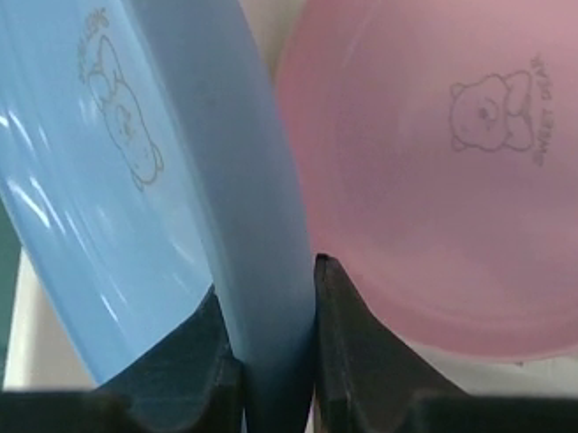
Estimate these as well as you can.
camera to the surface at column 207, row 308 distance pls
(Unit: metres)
0.109 metres, roughly.

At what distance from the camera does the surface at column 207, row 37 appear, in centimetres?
Close to 8.8 centimetres.

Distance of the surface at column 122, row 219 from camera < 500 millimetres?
Yes.

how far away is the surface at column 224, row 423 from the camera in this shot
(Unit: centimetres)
The surface at column 224, row 423 sits about 7.4 centimetres away.

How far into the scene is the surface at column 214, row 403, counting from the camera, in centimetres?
Its depth is about 7.3 centimetres.

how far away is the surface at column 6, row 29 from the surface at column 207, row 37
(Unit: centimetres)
approx 16.1 centimetres

